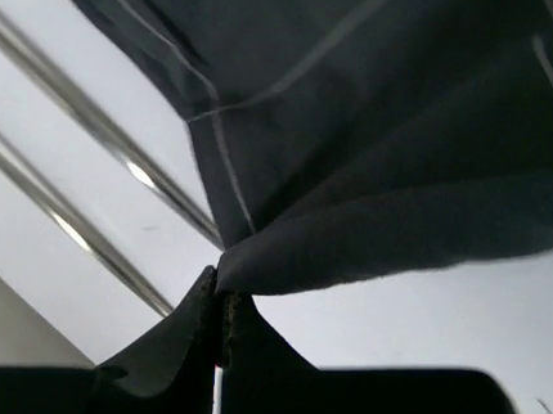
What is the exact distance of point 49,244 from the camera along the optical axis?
29.6 cm

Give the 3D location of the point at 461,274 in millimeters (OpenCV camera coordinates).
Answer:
(65, 24, 181)

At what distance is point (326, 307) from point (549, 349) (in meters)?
0.09

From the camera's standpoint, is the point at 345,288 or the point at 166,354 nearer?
the point at 166,354

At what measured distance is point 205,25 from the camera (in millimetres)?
170

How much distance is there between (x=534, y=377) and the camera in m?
0.19

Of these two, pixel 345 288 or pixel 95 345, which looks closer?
pixel 345 288

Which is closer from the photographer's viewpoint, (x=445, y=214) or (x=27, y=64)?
(x=445, y=214)

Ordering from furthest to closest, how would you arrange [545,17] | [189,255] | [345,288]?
[189,255] → [345,288] → [545,17]

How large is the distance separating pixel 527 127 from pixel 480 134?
0.45 inches

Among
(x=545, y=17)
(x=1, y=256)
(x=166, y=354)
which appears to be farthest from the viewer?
(x=1, y=256)

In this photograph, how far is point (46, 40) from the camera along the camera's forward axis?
0.20 metres

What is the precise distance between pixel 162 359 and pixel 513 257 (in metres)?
0.11

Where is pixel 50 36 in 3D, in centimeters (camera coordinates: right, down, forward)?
(-9.2, -6.9, 20.1)

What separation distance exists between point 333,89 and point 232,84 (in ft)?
0.12

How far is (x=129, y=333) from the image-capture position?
31.5cm

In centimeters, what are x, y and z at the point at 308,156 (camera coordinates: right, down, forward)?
(1.1, -1.7, 17.6)

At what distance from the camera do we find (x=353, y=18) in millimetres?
150

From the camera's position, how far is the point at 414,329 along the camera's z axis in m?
0.21

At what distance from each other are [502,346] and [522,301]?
0.082ft

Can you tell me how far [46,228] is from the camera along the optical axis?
28.7 cm

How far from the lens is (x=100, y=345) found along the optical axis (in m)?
0.34
